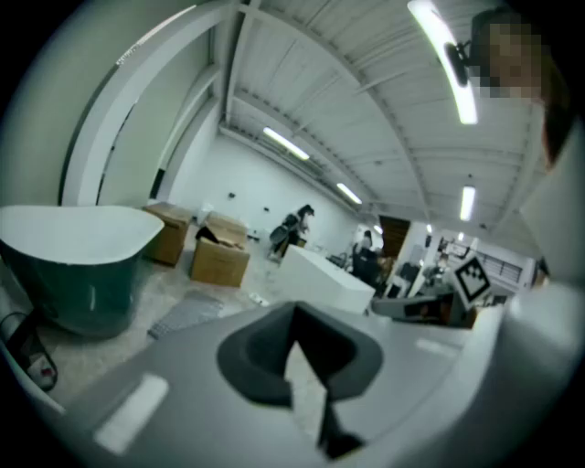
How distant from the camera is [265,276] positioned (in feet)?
6.739

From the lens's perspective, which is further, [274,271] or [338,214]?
[338,214]

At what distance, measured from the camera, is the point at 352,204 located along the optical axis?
5094 millimetres

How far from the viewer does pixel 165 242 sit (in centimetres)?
105.7

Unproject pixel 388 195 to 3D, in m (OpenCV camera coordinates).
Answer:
(2.678, -1.105, 3.401)

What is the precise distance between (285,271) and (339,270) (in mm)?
856

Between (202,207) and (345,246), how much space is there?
18.072 feet

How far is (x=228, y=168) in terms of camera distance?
3.272 m

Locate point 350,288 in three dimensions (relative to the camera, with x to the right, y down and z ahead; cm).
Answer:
(58.3, 56.2, 130.5)

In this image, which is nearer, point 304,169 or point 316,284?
point 316,284

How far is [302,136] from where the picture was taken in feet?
7.931

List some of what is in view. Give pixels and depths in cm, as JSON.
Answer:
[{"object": "mat", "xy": [187, 315], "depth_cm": 77.5}]

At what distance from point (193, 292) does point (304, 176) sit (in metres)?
3.900

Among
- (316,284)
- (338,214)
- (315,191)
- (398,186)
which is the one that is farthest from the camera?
(338,214)

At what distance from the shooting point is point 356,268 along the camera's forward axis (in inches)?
79.83

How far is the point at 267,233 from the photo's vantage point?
3699 millimetres

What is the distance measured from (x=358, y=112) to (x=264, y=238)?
344.0cm

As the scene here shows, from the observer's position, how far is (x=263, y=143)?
10.490 feet
